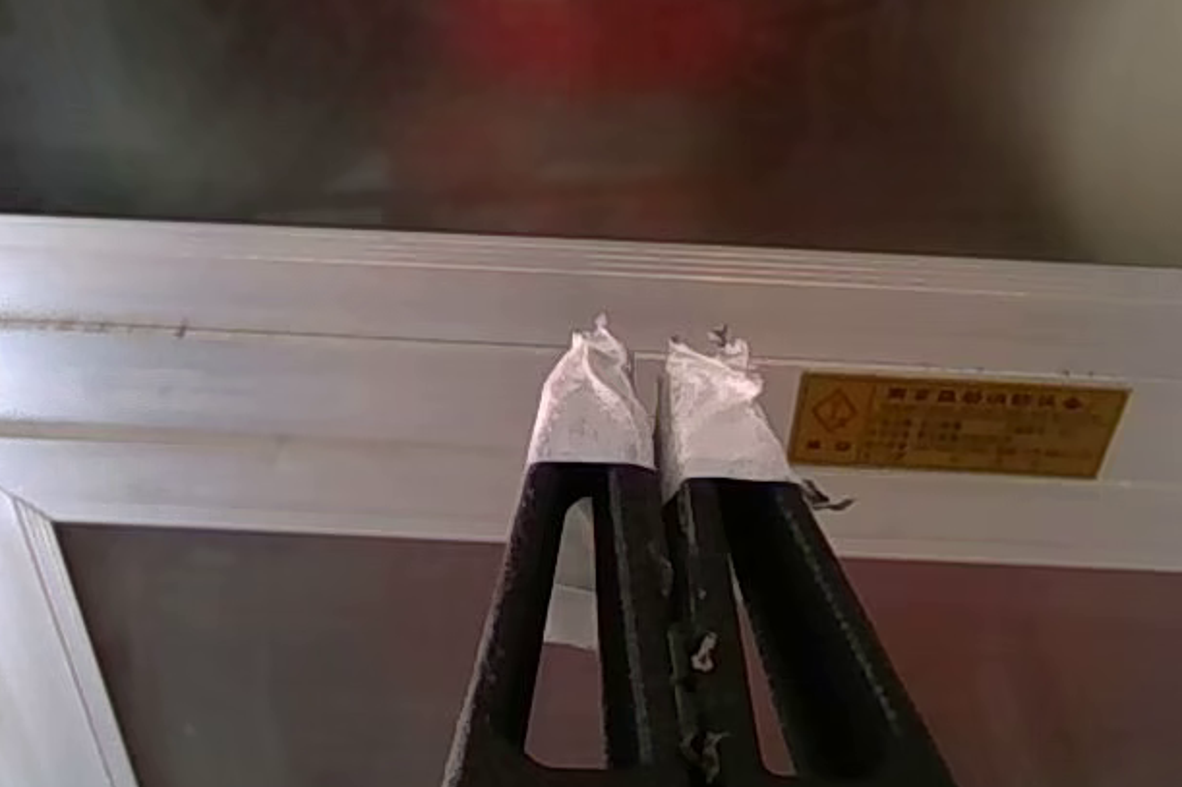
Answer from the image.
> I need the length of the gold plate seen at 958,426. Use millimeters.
~102 millimeters
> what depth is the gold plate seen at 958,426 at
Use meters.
~0.391 meters
